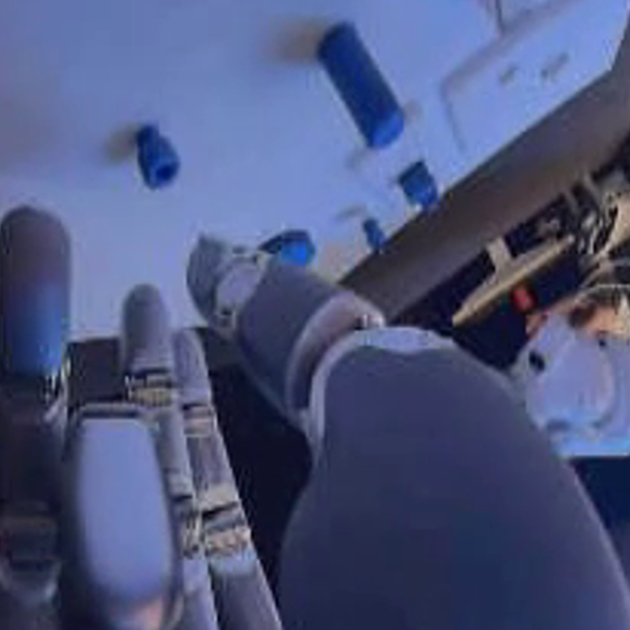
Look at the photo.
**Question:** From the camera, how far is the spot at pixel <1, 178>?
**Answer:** The depth is 4.5in.

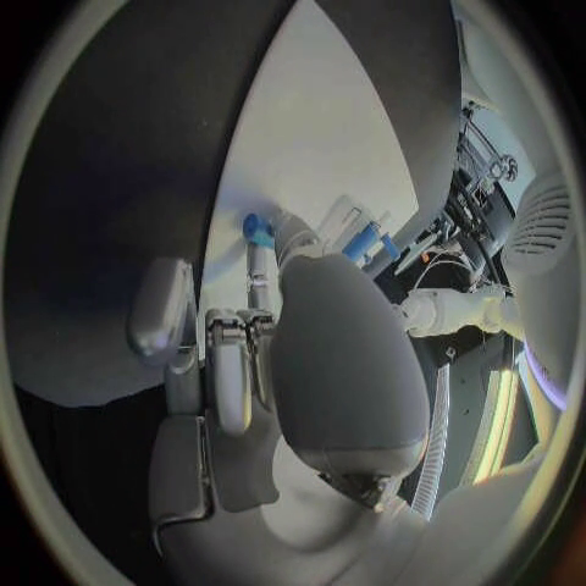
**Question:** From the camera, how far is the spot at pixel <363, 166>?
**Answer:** The depth is 4.7in.

